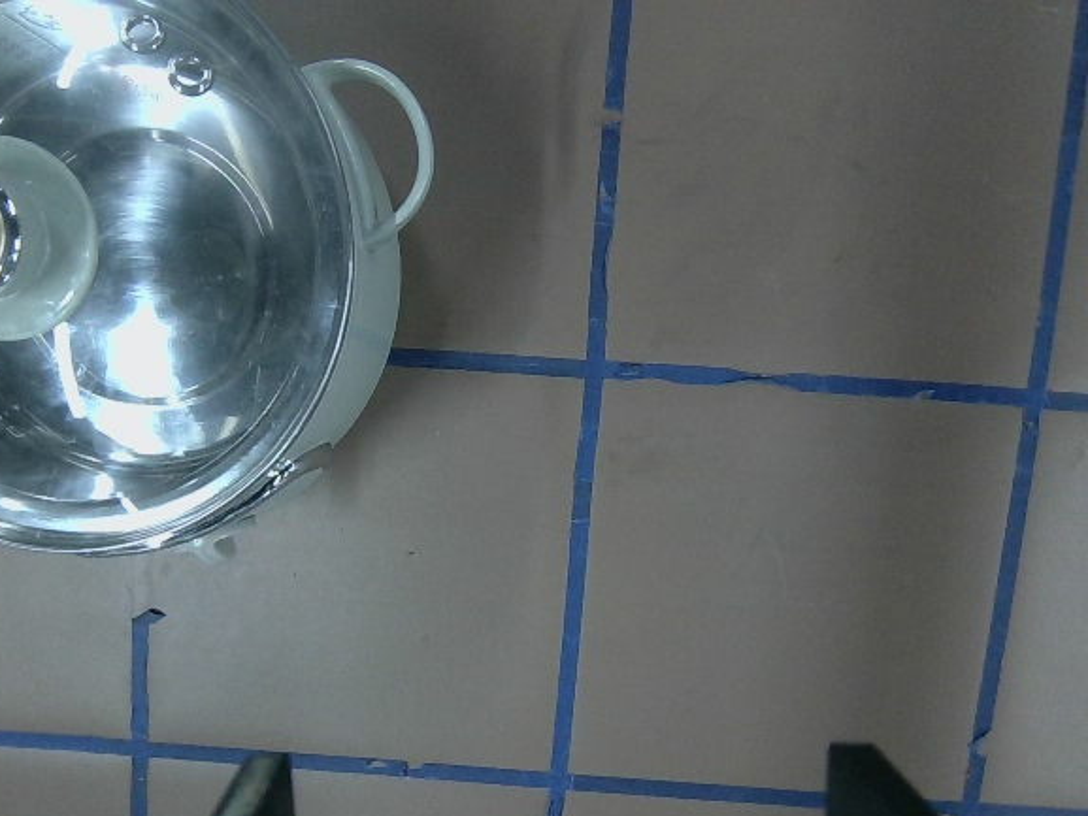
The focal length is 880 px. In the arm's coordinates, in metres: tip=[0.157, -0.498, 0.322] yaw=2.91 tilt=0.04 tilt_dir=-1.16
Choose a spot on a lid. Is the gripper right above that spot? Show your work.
Lid: at (117, 277)
Going straight down, the gripper lands at: (528, 512)
Gap right in the picture ~ -0.183 m
Gap up in the picture ~ 0.121 m
Picture right, in the arm's axes = (cos(yaw), sin(yaw)) = (cos(2.91), sin(2.91)) = (-0.973, 0.230)
Picture up, in the arm's axes = (-sin(yaw), cos(yaw)) = (-0.230, -0.973)
Move = gap right * picture right + gap up * picture up = -0.183 * (-0.973, 0.230) + 0.121 * (-0.230, -0.973) = (0.150, -0.160) m
Goal = tip + move = (0.157, -0.498) + (0.150, -0.160) = (0.307, -0.658) m
Distance to move = sqrt(0.150**2 + (-0.160)**2) = 0.219 m
Lined up (within 0.02 m)? 0.219 >= 0.02, so no
